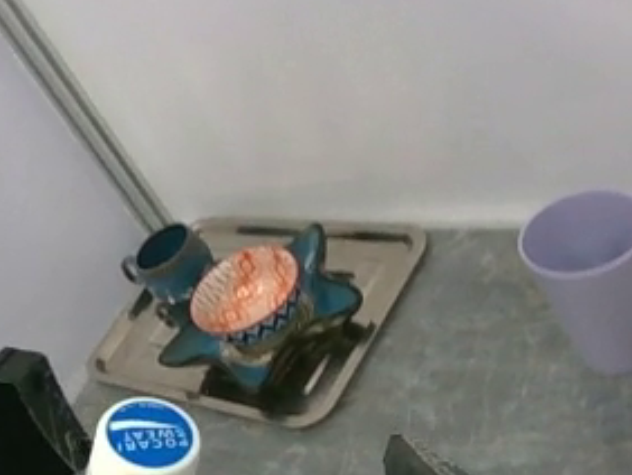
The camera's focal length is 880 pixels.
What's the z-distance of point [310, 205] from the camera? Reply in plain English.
The distance between the lens and point [310, 205] is 102.5 centimeters.
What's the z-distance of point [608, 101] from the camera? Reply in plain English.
The distance between the lens and point [608, 101] is 77.6 centimeters.
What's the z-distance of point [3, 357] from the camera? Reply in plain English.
The distance between the lens and point [3, 357] is 30.5 centimeters.
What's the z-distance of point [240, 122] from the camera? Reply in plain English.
The distance between the lens and point [240, 122] is 97.6 centimeters.
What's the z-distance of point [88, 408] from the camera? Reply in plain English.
The distance between the lens and point [88, 408] is 94.5 centimeters.
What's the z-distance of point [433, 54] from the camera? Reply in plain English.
The distance between the lens and point [433, 54] is 81.3 centimeters.
